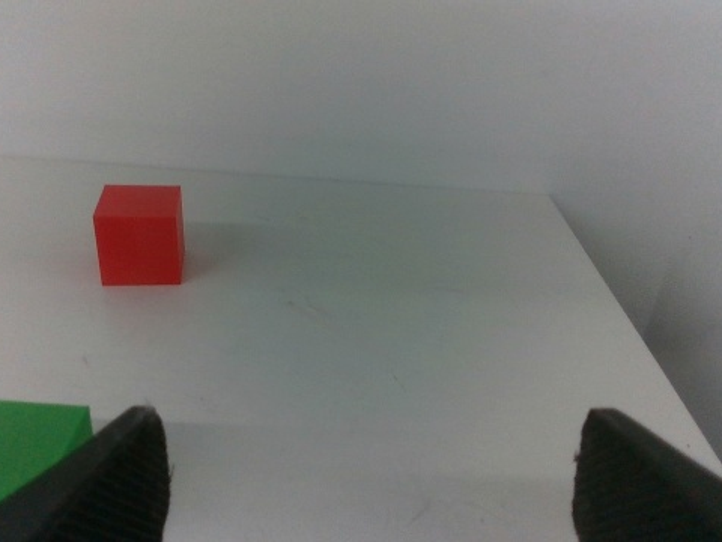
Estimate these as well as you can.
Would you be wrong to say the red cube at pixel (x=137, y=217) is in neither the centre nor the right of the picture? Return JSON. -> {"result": "no"}
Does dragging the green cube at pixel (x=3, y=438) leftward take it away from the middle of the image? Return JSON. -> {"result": "yes"}
